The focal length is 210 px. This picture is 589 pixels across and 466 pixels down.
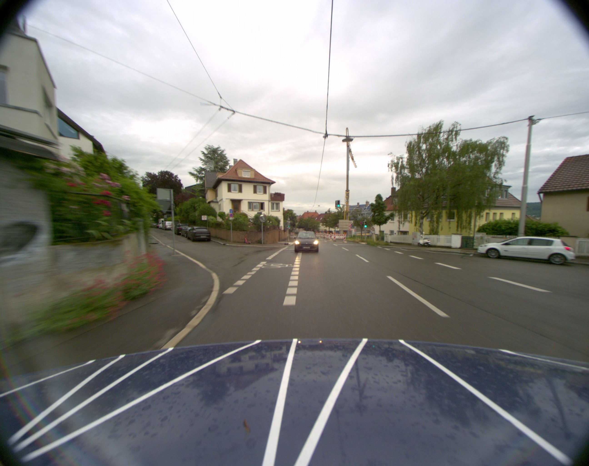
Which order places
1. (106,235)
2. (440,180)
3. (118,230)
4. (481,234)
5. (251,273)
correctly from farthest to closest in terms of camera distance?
(440,180) → (481,234) → (251,273) → (118,230) → (106,235)

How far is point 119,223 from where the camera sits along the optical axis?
5703 millimetres

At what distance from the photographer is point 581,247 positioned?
13116 mm

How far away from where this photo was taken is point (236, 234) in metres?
22.7

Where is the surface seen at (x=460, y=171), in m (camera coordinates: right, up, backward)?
(17.12, 6.58, -21.55)

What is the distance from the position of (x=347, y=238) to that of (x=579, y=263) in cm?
2695

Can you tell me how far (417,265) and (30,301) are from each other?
36.5 feet

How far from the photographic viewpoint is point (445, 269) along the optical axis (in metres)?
8.16

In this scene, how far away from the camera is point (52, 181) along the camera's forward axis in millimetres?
3403

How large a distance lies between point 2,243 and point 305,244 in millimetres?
12807

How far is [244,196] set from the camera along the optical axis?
33.0 m

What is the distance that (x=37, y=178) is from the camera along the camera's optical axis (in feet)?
10.6

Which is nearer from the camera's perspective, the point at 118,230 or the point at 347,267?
the point at 118,230

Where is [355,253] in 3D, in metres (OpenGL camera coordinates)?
(3.91, -1.18, -13.62)

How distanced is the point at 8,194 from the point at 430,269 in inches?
439

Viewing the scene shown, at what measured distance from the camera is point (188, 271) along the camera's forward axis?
8.10 meters

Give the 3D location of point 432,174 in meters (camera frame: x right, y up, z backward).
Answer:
(13.65, 6.04, -20.58)

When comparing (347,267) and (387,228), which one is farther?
(387,228)

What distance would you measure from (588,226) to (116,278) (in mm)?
27152

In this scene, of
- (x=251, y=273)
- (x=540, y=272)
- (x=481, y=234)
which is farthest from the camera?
(x=481, y=234)

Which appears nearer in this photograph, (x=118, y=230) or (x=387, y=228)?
(x=118, y=230)

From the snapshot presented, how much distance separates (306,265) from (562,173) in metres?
23.6

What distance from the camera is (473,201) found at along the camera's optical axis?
18.4m
